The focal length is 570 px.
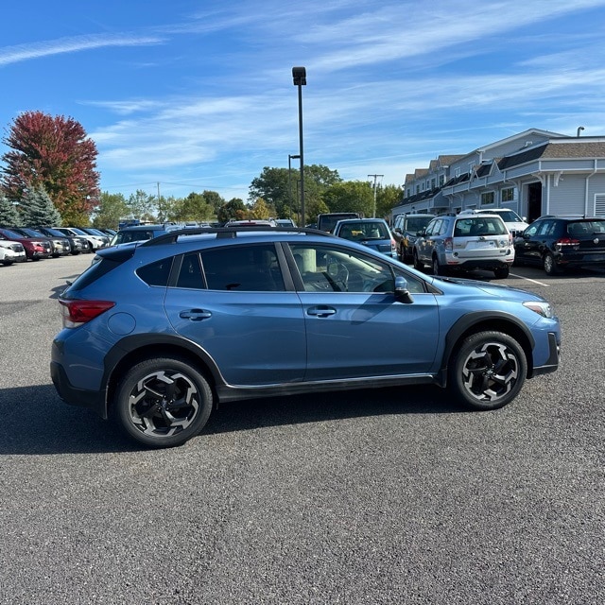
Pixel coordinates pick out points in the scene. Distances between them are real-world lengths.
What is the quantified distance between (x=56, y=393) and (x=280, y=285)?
114 inches

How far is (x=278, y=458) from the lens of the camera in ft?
13.8

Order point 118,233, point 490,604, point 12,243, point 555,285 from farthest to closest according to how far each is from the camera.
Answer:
point 12,243
point 118,233
point 555,285
point 490,604

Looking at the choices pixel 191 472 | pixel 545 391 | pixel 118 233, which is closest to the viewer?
pixel 191 472

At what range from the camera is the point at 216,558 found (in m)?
3.01

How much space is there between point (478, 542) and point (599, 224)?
1308 cm

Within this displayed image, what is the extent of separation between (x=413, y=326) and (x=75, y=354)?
2.71m

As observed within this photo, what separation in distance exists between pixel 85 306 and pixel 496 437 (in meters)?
3.34

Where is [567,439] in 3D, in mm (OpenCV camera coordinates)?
(2039, 1051, 4383)

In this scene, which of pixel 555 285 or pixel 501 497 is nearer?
pixel 501 497

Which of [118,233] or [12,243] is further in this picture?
[12,243]

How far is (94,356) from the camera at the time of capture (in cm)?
430

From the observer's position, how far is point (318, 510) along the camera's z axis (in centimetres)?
345

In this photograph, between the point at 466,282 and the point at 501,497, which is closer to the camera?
the point at 501,497

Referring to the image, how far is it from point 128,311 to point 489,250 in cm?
1149

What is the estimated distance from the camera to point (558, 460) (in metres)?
4.02

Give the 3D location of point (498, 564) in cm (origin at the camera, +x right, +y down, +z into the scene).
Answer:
(99, 132, 288)

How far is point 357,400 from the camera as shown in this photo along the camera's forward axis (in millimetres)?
5445

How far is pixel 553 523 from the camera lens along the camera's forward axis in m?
3.24

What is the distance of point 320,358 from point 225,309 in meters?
0.87

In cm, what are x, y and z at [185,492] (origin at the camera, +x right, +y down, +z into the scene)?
(-77, 125, 375)

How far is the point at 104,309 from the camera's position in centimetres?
434

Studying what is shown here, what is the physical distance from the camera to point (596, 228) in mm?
13953
